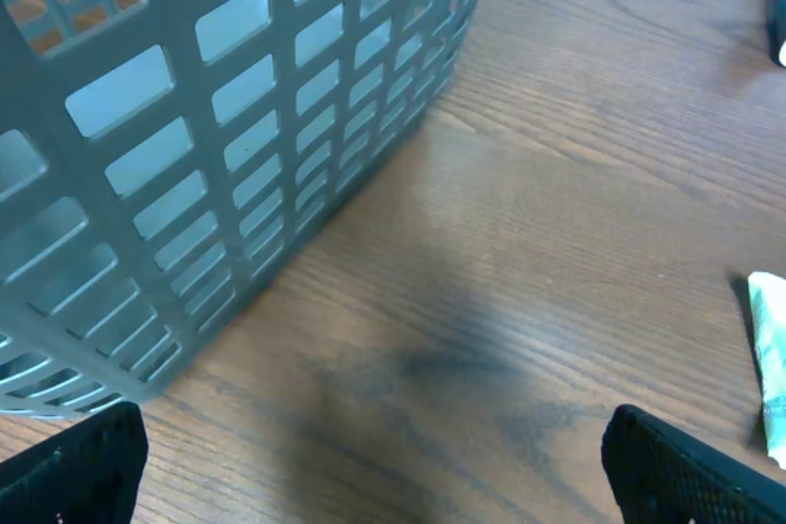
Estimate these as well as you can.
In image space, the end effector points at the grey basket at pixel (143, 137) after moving up.
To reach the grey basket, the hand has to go left.
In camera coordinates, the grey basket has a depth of 4.8 inches.
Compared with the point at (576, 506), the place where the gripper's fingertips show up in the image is higher.
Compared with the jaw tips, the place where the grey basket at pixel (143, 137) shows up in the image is higher.
